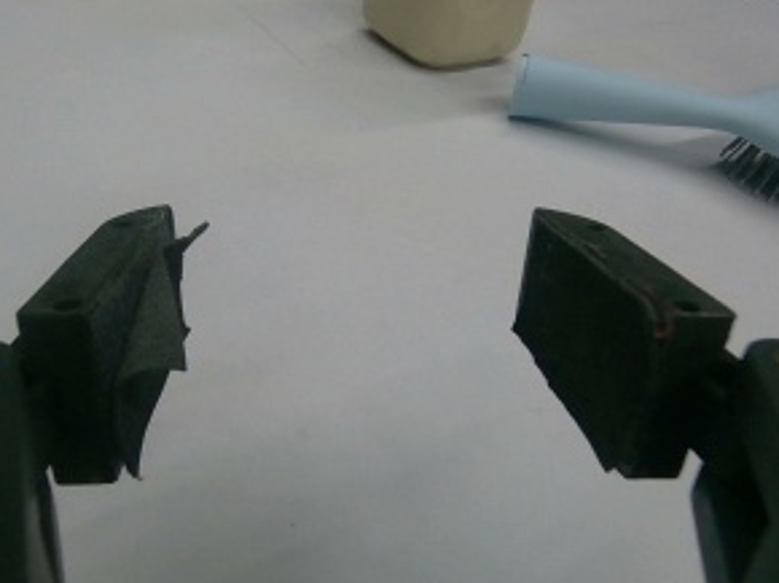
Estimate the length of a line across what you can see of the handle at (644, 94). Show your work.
True size: about 9.8 cm
Opposite edges: (518, 85), (732, 101)
Apparent size = sqrt((732 - 518)^2 + (101 - 85)^2) = 215 px
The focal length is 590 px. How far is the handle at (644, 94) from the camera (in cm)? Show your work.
Distance = focal length * true size / apparent size = 590 * 9.8 / 215 = 26.9 cm
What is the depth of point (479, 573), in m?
0.132
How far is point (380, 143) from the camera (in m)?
0.270
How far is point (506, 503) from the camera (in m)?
0.146
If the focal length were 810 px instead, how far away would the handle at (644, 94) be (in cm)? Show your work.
Distance = focal length * true size / apparent size = 810 * 9.8 / 215 = 36.9 cm
